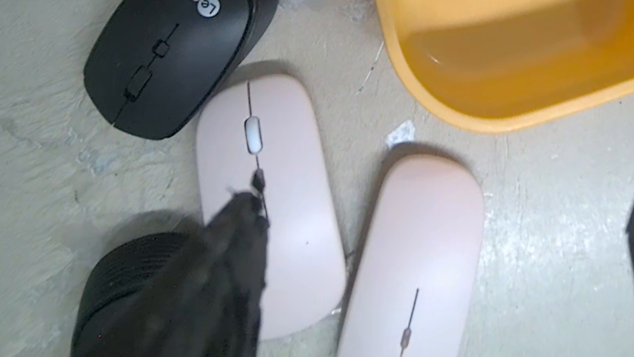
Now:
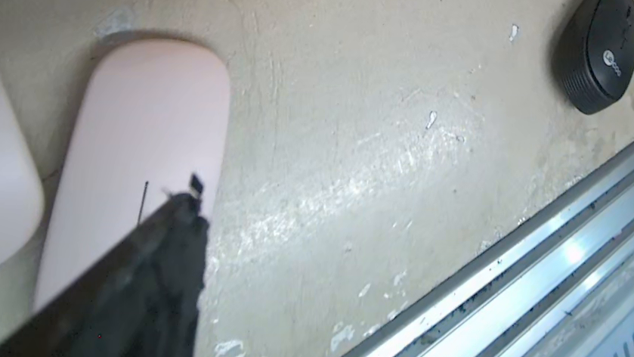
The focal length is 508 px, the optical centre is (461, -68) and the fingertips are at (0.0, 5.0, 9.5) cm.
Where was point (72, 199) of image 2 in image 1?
[365, 286]
